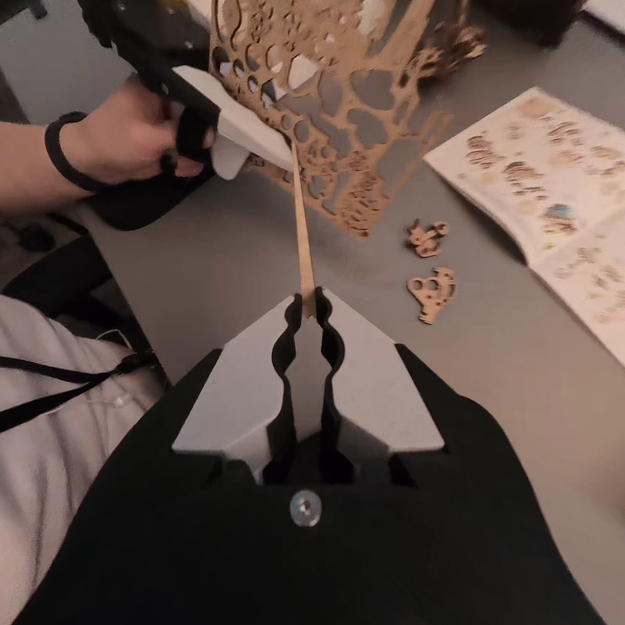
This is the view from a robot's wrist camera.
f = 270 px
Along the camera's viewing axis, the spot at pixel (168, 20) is 0.20 m out.
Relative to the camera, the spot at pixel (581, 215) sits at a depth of 0.25 m.
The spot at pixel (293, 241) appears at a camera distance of 0.28 m.
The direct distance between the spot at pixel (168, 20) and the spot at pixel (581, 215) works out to 0.37 m.
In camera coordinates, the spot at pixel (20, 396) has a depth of 0.22 m.
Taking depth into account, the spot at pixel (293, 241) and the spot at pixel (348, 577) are 0.27 m apart.
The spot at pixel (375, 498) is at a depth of 0.05 m.
